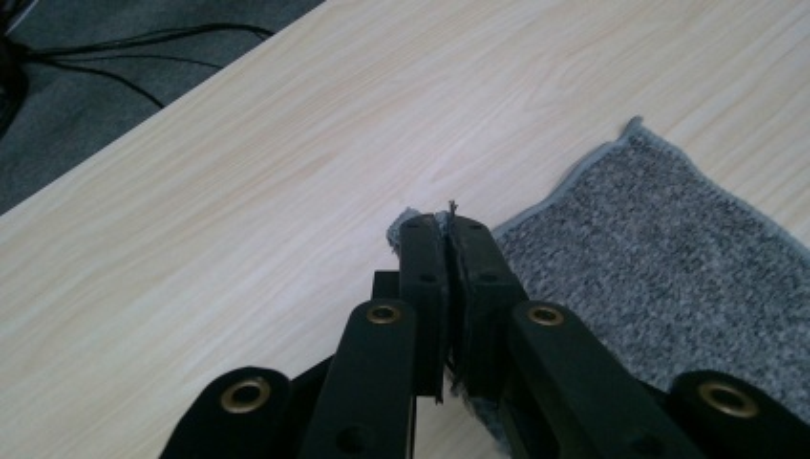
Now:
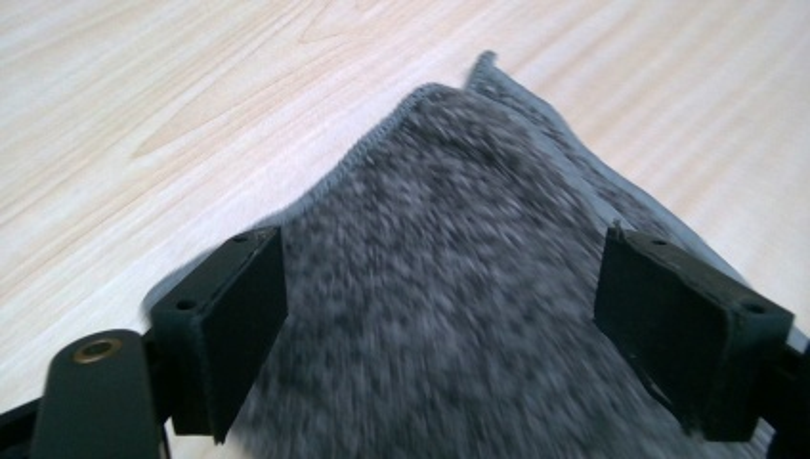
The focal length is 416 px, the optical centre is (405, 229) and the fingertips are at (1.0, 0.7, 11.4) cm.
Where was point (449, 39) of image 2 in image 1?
[624, 106]
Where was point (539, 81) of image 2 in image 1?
[688, 134]
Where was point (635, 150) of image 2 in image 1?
[758, 180]
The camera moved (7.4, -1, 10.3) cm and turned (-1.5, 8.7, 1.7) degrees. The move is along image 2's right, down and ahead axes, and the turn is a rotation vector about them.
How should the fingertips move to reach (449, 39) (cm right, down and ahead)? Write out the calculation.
Same point in image 1: (624, 106)
Lens distortion: small
With the camera's turn undone = (624, 106) rotated by (1.5, -8.7, -1.7) degrees = (547, 97)
Parallax in x = 547 - 449 = 98 px
Pixels from centre = 547 - 405 = 142 px
Depth = (focal length · move right - pixels from centre · move ahead) / parallax = (416 · 7.4 - 142 · 10.3) / 98 = (3078.4 - 1462.6) / 98 = 1615.8 / 98 = 16.5 cm
Right of the camera = (x - centre x) · depth / focal length = (449 - 405) · 16.5 / 416 = 1.7 cm
Down from the camera = (y - centre y) · depth / focal length = (39 - 229) · 16.5 / 416 = -7.5 cm
Offset = (right, down, depth) - fingertips = (1.7, -7.5, 16.5) - (1.0, 0.7, 11.4) = (0.7, -8.2, 5.1) cm
Between the fingers? no
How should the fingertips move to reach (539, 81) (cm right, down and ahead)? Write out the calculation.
Same point in image 1: (688, 134)
Lens distortion: too large to triangulate
Depth ≈ 15.4 cm
Right of the camera = (x - centre x) · depth / focal length = (539 - 405) · 15.4 / 416 = 5.0 cm
Down from the camera = (y - centre y) · depth / focal length = (81 - 229) · 15.4 / 416 = -5.5 cm
Offset = (right, down, depth) - fingertips = (5.0, -5.5, 15.4) - (1.0, 0.7, 11.4) = (4.0, -6.2, 4.0) cm
Between the fingers? no
